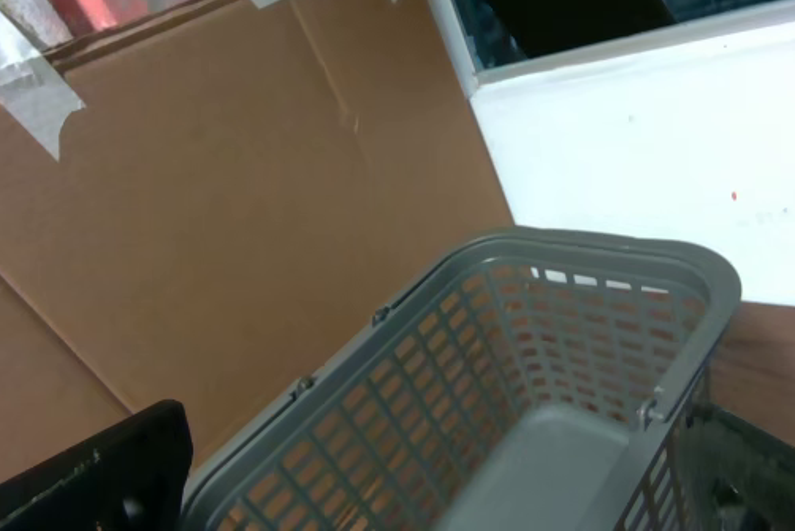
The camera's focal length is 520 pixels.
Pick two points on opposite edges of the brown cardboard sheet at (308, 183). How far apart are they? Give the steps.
Real size ≈ 59.0 cm
Opposite edges: (31, 306), (469, 113)
Size in pixels = √((469 − 31)² + (306 − 113)²) = 479 px
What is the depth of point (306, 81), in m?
0.595
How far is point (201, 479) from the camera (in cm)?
40.6
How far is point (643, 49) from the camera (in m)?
0.612
